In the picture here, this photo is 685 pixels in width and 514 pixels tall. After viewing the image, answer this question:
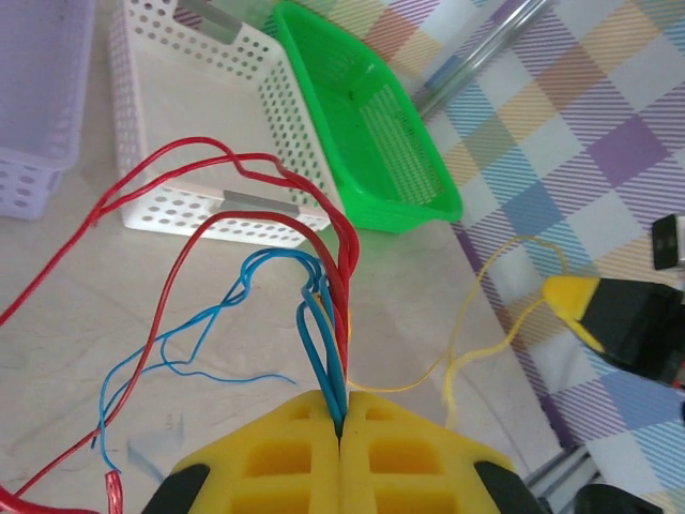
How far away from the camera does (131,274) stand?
352 mm

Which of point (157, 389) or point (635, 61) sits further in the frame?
point (635, 61)

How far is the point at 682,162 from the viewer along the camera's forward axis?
2.080 feet

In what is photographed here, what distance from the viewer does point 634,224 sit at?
2.207 ft

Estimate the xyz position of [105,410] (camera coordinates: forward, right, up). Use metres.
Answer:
(0.289, -0.160, -0.106)

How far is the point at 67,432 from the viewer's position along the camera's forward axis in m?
0.270

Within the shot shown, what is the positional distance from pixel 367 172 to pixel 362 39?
257 millimetres

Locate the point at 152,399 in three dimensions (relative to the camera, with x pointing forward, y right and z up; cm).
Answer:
(31.2, -13.7, -10.6)

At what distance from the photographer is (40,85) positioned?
15.19 inches

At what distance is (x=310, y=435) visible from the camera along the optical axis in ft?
0.237

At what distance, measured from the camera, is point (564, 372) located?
0.734m

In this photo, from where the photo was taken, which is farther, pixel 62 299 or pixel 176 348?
pixel 176 348

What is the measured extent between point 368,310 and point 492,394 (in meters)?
0.245

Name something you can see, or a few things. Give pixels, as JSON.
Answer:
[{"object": "yellow cable", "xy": [474, 354]}]

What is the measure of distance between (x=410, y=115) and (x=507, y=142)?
9.65 inches

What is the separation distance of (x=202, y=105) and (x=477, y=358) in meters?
0.522

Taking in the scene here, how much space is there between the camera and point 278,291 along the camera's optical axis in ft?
1.469
